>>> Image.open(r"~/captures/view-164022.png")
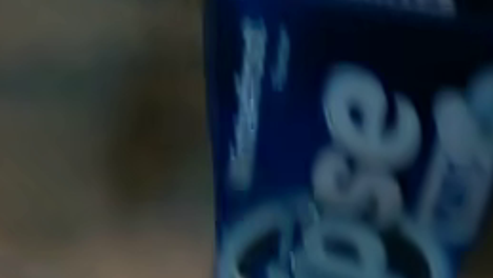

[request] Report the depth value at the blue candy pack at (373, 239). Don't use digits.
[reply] three inches
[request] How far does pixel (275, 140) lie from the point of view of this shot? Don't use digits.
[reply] three inches
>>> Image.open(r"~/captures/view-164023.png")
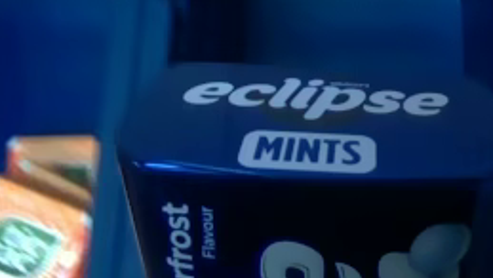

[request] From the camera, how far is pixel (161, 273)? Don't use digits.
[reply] three inches
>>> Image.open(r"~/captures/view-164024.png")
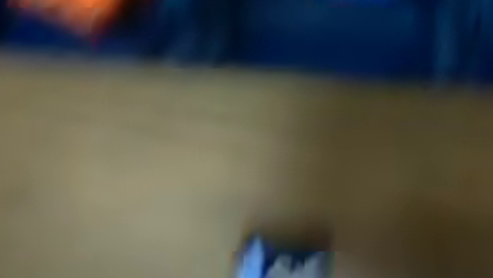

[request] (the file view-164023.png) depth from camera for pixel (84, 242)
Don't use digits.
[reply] seven inches
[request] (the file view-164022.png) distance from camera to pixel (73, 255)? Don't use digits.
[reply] five inches
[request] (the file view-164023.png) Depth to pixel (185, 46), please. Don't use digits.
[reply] six inches
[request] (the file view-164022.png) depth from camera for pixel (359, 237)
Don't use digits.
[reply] three inches
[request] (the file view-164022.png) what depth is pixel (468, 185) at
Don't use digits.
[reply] three inches
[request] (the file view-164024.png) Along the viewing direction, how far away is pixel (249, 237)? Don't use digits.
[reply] eleven inches
